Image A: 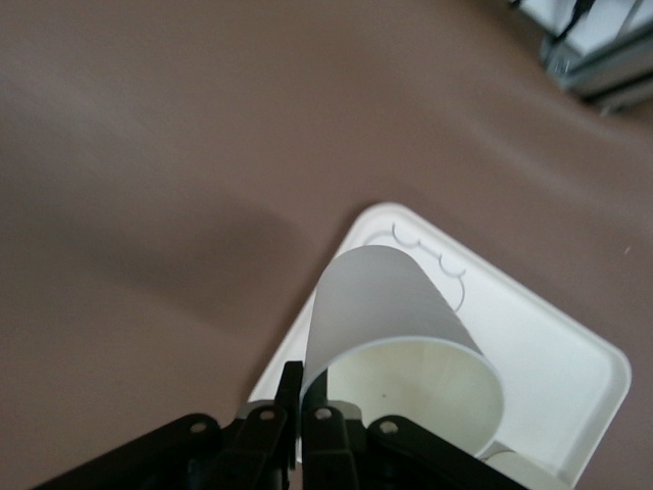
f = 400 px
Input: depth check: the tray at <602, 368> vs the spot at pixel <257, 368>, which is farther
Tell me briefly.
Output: Farther: the tray at <602, 368>
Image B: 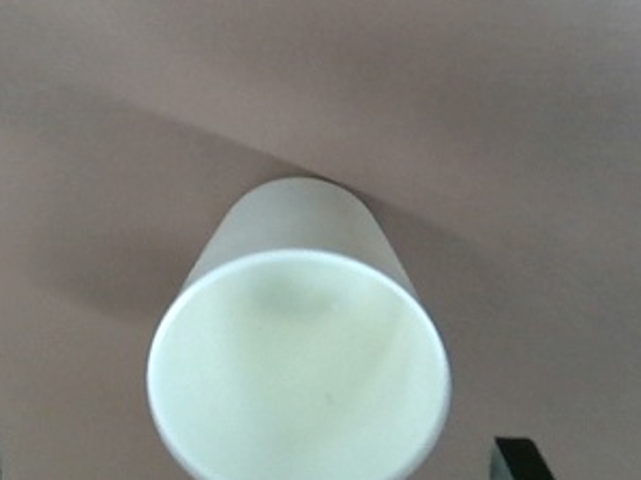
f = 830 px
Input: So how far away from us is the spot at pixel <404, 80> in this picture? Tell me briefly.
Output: About 0.266m from the camera.
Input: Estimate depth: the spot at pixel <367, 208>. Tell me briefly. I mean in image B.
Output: Looks like 0.283m.
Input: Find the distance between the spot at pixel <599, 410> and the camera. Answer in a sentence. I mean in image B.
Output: The depth is 0.324m.
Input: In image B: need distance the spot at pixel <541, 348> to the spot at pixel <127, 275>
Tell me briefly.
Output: Estimated: 0.152m.
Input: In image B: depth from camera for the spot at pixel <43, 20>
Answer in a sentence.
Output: Its depth is about 0.253m.
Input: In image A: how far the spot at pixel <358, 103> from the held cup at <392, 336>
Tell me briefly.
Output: 0.245m
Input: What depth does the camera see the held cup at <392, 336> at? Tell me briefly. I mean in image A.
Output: Approximately 0.118m.
